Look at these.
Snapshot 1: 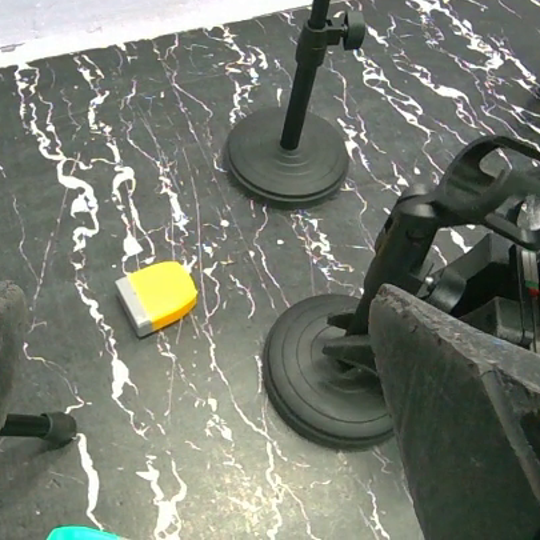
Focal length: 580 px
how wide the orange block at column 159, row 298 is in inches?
Approx. 2.1 in.
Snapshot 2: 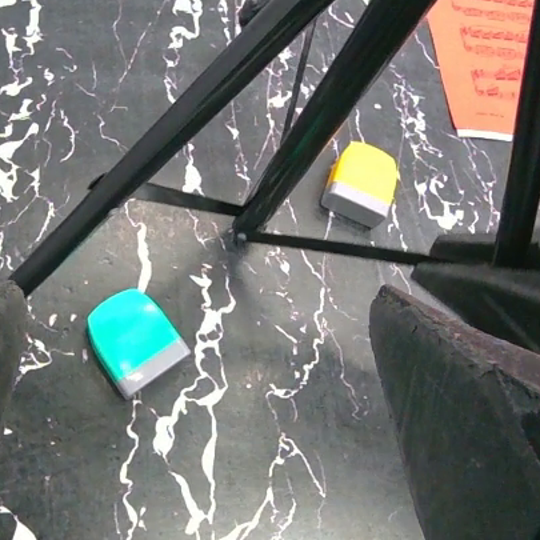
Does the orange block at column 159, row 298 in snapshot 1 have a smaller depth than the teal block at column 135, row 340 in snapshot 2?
No.
